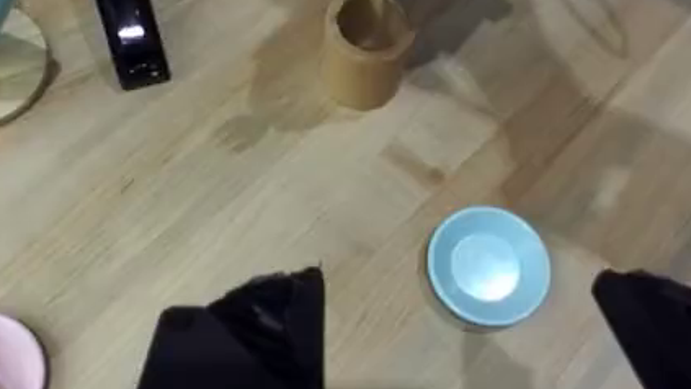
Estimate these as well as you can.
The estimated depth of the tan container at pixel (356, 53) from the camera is 369 millimetres.
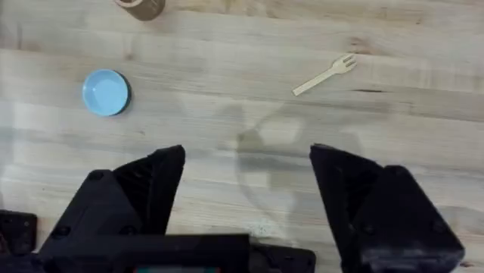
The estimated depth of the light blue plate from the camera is 475 millimetres.
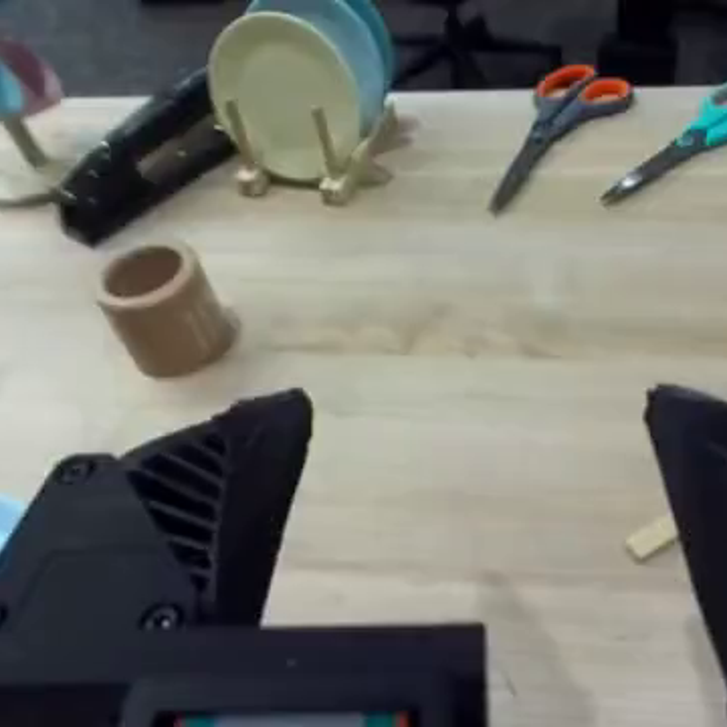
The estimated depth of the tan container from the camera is 406 millimetres.
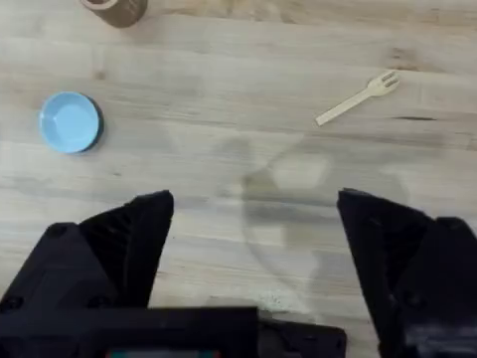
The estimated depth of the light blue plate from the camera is 476 millimetres.
